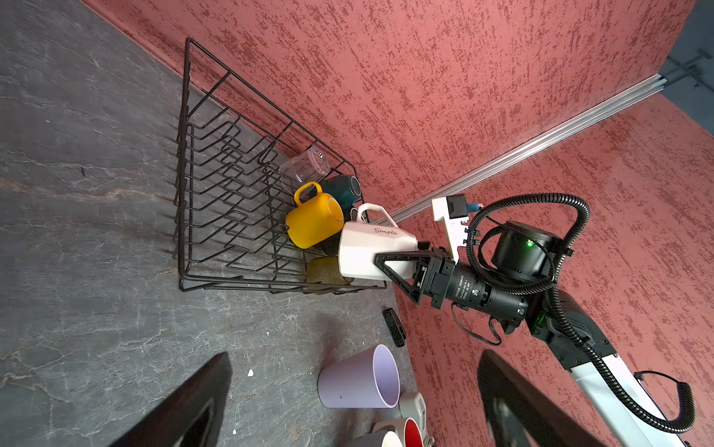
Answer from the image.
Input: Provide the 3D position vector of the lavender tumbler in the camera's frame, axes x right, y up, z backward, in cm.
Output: (0.7, -24.2, -40.5)
